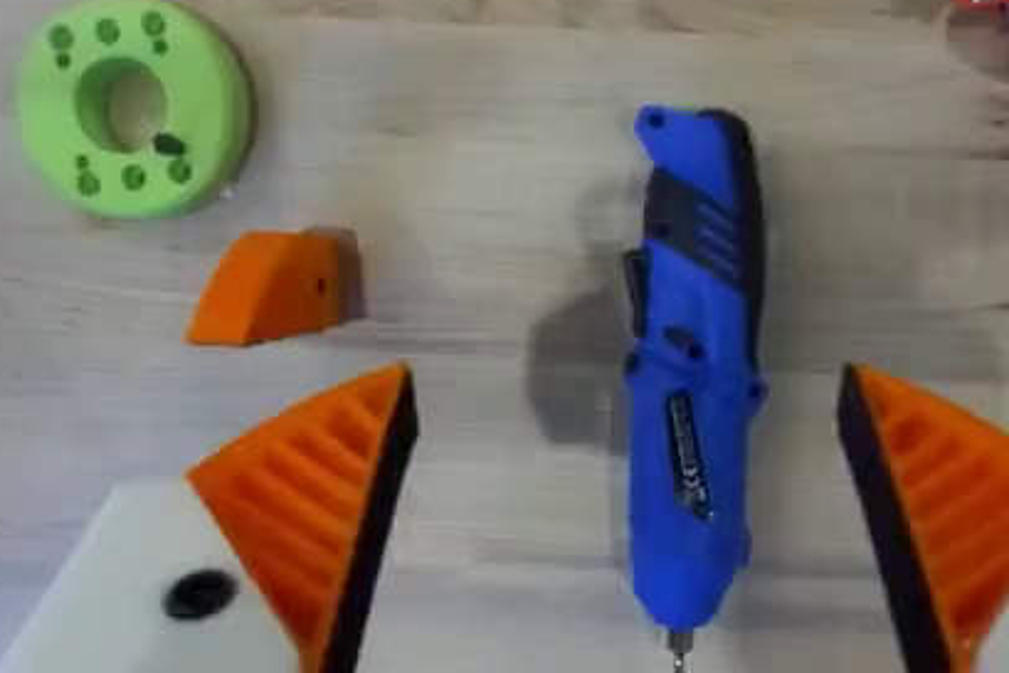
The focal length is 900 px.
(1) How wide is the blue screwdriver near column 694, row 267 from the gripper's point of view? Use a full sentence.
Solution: The blue screwdriver near column 694, row 267 is roughly 5.3 centimetres across.
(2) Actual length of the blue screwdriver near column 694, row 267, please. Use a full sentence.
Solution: At full length, the blue screwdriver near column 694, row 267 measures close to 19.7 centimetres.
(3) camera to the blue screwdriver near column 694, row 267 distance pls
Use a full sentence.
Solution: The depth at the blue screwdriver near column 694, row 267 is 33.8 centimetres.
